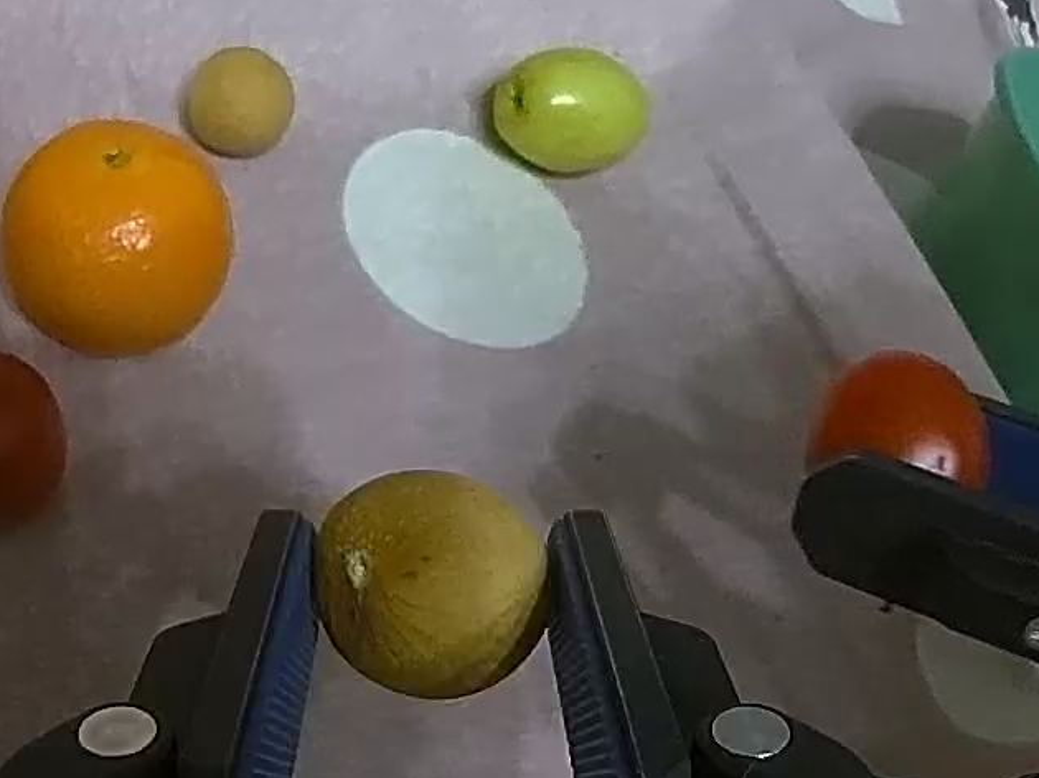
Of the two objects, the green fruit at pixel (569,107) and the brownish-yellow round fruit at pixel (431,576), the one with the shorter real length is the brownish-yellow round fruit.
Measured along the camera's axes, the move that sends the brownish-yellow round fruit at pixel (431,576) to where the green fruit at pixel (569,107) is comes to 0.036m to the right, 0.078m up and 0.163m forward.
